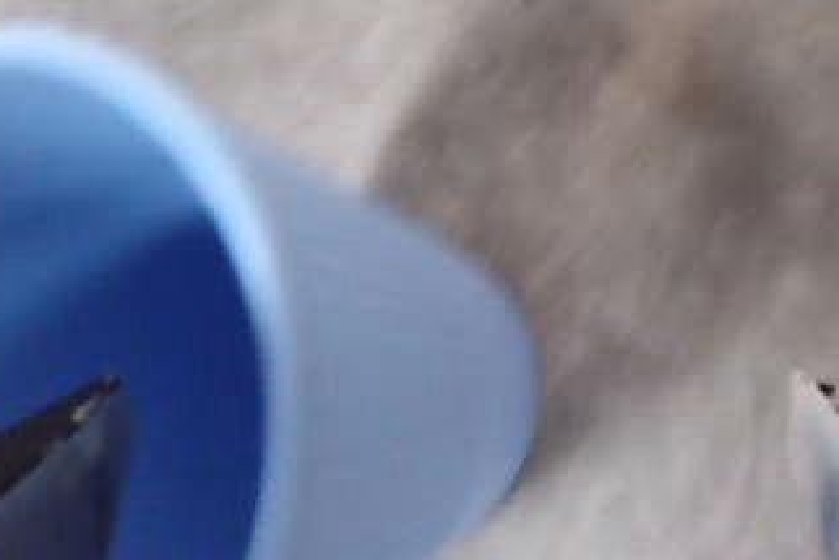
How much higher or lower than the tool line is the light blue cup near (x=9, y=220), as seen by the wrist camera?
up: 9 millimeters

Give the lateral move that would center the gripper on the light blue cup.
(A) right: 66 millimeters (B) left: 66 millimeters
(B) left: 66 millimeters

How far in front of the end effector tip, along its axis, is the light blue cup?
(A) 46 millimeters (B) 79 millimeters
(A) 46 millimeters

